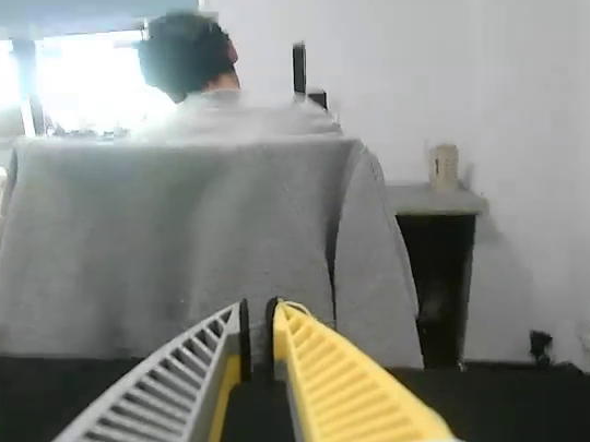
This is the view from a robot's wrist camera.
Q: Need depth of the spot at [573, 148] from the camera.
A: about 190.3 cm
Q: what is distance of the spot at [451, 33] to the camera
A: about 229.9 cm
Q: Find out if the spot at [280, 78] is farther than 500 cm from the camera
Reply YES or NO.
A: NO
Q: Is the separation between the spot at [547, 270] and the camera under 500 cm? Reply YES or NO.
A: YES
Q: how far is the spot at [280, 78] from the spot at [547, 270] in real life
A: about 148.5 cm
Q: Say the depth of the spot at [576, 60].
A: about 181.8 cm
